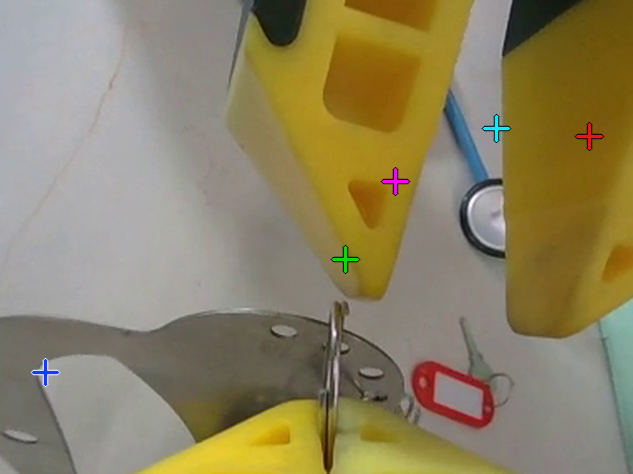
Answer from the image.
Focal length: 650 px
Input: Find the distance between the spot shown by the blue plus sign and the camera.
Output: about 20.6 centimetres
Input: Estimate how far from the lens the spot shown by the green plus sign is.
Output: about 8.3 centimetres
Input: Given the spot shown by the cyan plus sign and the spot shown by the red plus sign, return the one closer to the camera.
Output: the spot shown by the red plus sign
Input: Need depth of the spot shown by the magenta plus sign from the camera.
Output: about 8.1 centimetres
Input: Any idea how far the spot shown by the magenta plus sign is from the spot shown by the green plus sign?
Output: about 1.2 centimetres
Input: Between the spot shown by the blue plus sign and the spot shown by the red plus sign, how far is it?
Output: about 17.6 centimetres
